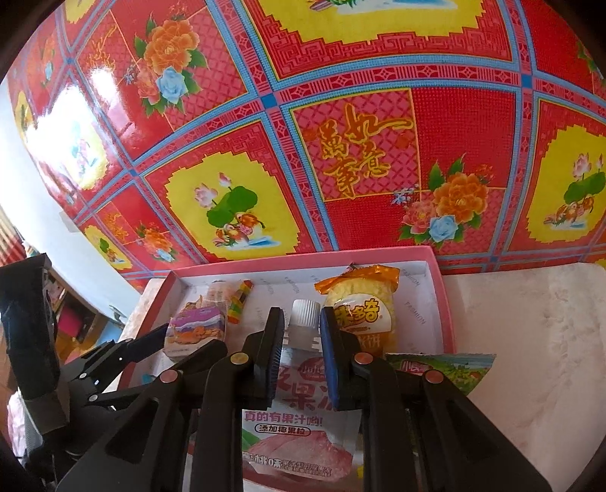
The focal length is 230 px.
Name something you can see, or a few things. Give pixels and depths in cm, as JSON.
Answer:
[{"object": "white-capped jelly pouch", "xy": [298, 424], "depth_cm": 8.2}, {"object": "orange-wrapped cake", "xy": [360, 303], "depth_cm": 12.1}]

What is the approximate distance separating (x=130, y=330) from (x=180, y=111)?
0.293m

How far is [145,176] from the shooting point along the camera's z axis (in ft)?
0.537

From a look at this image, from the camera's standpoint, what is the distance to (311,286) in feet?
0.683

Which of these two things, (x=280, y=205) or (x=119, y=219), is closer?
(x=280, y=205)

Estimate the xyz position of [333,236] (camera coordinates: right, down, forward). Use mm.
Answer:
(23, -13, 177)

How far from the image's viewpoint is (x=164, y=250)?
0.245 m

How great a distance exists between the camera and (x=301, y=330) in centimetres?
11.3

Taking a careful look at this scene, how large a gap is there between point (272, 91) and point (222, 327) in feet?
0.545

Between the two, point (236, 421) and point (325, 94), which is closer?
point (236, 421)

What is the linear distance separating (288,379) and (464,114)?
0.531 feet

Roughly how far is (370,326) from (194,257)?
20.6 cm

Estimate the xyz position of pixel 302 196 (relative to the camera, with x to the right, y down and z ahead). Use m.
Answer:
(0.000, -0.039, 0.154)

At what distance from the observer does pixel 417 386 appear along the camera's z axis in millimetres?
63

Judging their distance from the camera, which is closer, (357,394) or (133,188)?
(357,394)

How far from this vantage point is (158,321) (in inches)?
8.89

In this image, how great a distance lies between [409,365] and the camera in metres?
0.090

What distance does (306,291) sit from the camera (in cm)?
20.6
